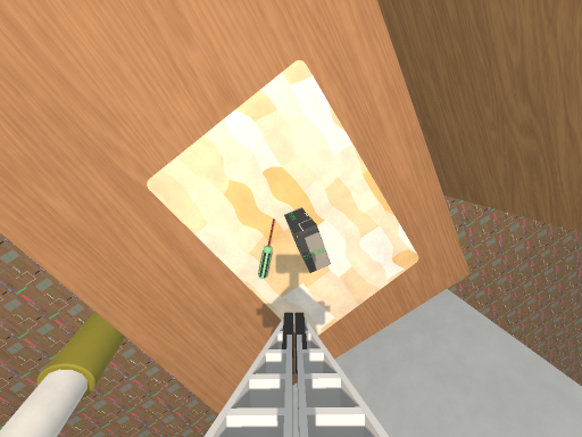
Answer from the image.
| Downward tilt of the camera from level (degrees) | 70° |
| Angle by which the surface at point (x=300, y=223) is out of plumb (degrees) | 0° |
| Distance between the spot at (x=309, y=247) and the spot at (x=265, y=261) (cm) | 11.6 centimeters |
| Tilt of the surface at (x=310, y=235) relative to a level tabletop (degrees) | 1° |
